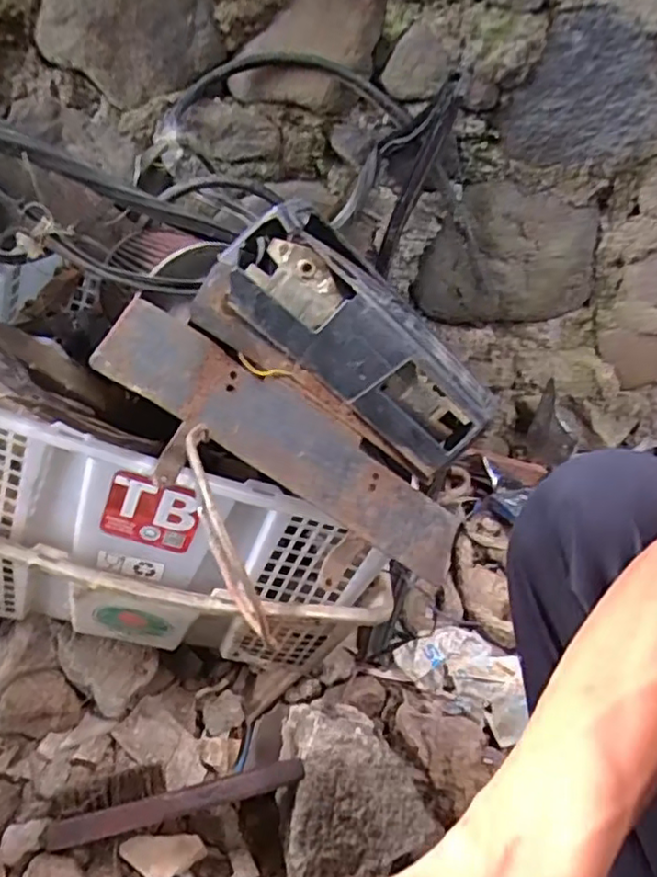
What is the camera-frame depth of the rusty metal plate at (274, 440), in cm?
53.2
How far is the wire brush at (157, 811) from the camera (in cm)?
58.7
